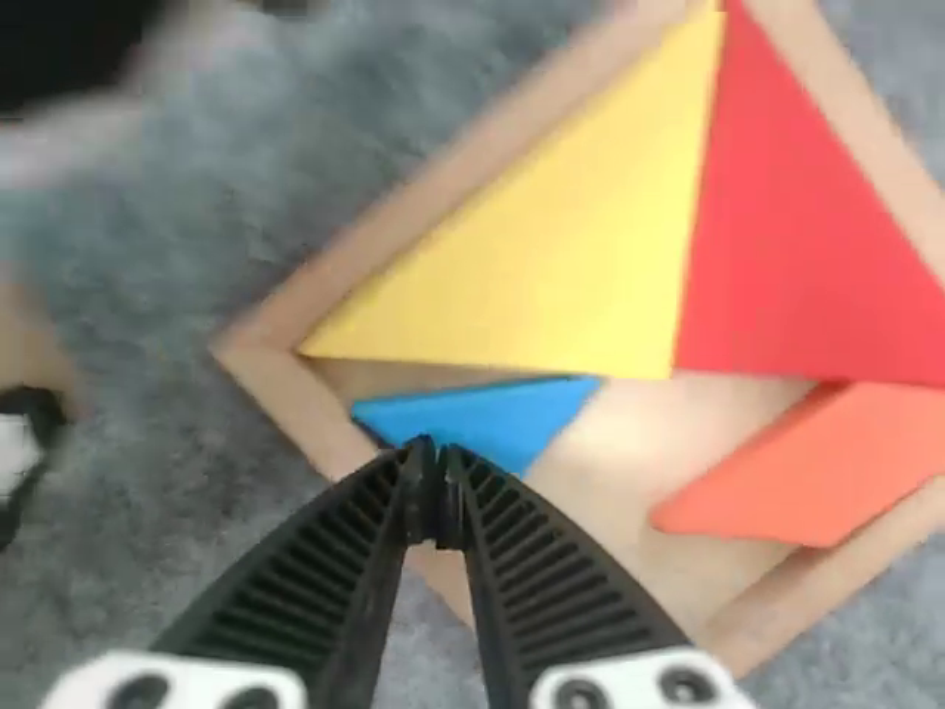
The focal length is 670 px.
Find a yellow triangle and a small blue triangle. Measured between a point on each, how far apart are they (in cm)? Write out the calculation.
Yellow triangle: pixel (555, 272), depth ≈ 13.0 cm
Small blue triangle: pixel (507, 421), depth ≈ 13.5 cm
Gap in the image plane ≈ 3.1 cm
Depth gap = 13.5 − 13.0 = 0.5 cm
Straight-line distance = √(gap in the image plane² + depth gap²) = √(3.1² + 0.5²) = 3.1 cm
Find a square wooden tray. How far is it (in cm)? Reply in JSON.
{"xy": [644, 436], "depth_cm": 14.3}
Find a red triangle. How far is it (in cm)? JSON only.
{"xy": [808, 284], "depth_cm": 13.3}
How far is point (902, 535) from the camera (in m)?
0.145
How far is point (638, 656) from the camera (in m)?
0.078
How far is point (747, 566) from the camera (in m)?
0.149
